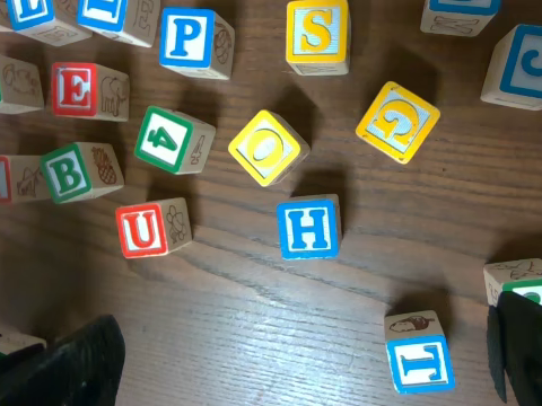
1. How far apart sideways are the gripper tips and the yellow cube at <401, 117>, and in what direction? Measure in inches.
right: 2.0 inches
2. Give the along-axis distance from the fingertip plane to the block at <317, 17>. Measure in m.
0.127 meters
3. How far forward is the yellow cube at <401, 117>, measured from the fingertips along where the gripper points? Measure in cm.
10.5 centimeters
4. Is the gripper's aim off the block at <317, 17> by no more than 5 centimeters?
no
